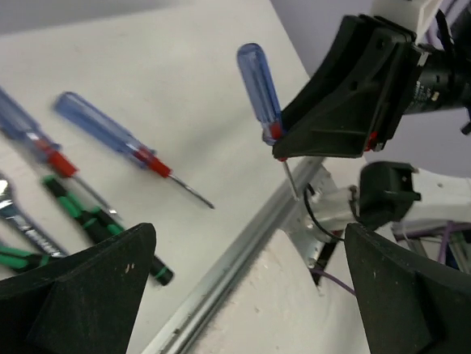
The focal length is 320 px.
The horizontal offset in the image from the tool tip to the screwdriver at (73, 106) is 0.164 meters to the left.
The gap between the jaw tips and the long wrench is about 0.200 meters.
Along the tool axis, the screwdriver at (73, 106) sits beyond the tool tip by 0.159 meters.
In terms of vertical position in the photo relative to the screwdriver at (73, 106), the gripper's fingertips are further down.
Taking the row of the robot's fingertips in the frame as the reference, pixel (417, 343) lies below it.
